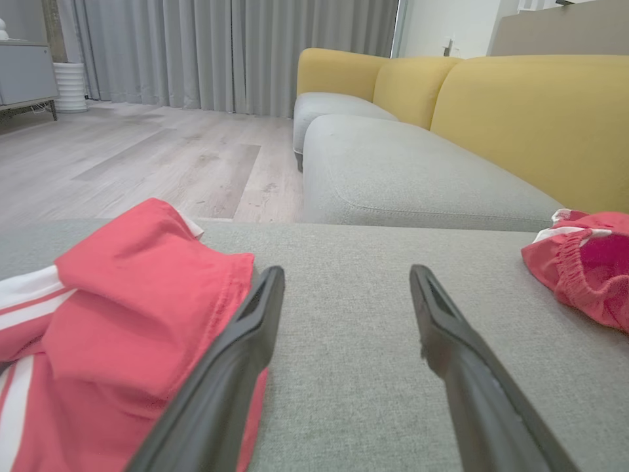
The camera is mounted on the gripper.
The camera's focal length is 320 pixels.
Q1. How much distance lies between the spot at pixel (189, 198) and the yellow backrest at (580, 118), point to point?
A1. 132.2 centimetres

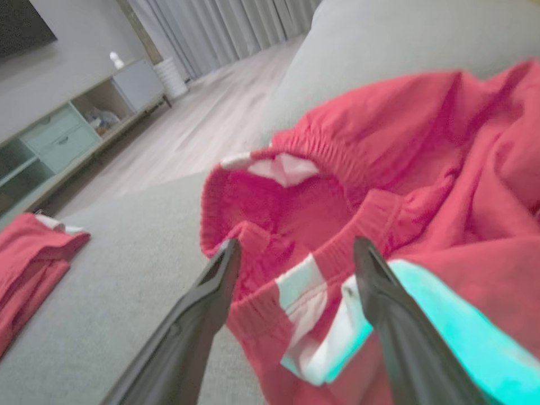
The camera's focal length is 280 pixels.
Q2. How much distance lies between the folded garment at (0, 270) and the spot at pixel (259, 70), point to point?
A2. 263.5 centimetres

